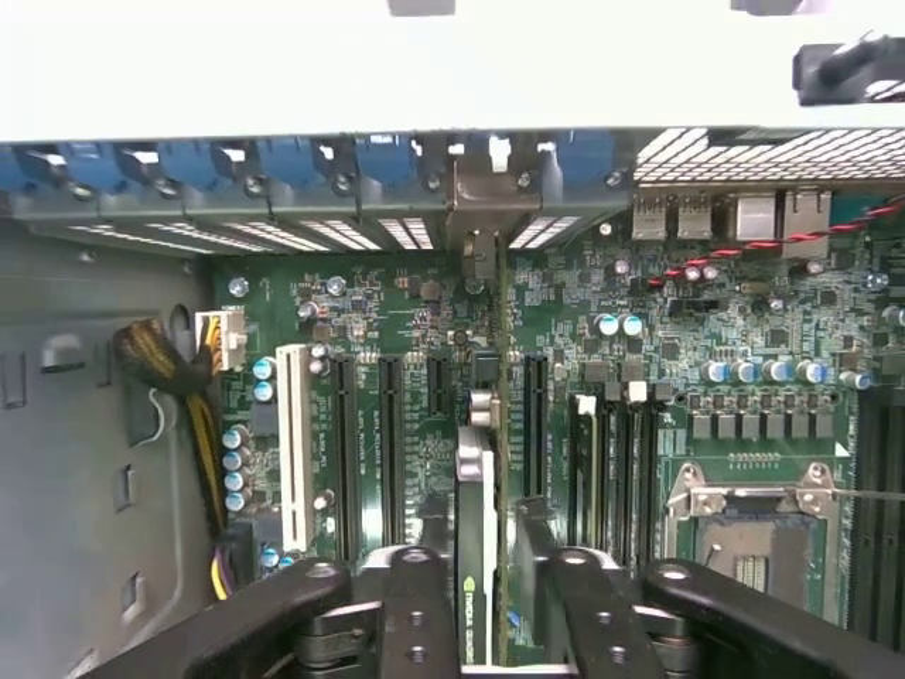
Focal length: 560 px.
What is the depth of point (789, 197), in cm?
20.2
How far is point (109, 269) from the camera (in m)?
0.176
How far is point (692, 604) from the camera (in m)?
0.091
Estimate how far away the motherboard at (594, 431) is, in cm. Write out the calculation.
Physical size ≈ 27.3 cm
Edge pixels: (225, 478), (858, 399)
Size in the image = sqrt((858 - 225)^2 + (478 - 399)^2) = 638 px
Distance = focal length * physical size / size in the image = 560 * 27.3 / 638 = 24.0 cm
